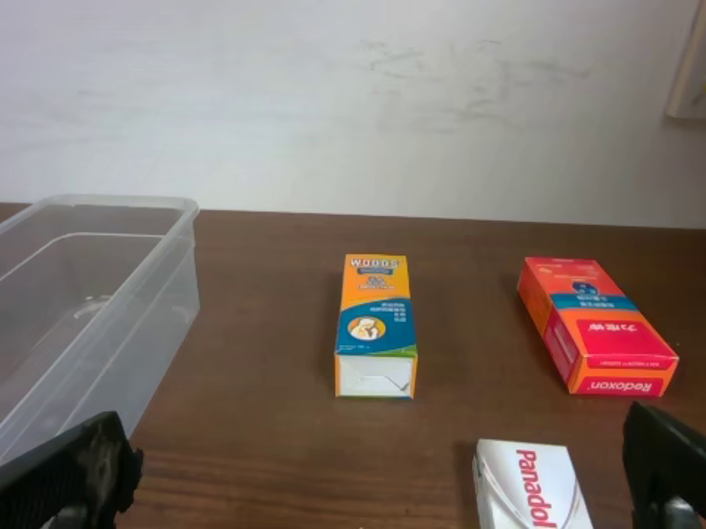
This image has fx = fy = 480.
If the white box @ column 528, row 491 must leave the photo by the nearest side, which way does it travel, right or left?
Right.
If the image is split into two equal columns numbered 0 and 1 from the right, which holds the container @ column 55, row 309, column 1 or column 0?
Column 1.
From the viewpoint of someone looking back toward the camera, is the white box @ column 528, row 491 on their right or left?
Left.
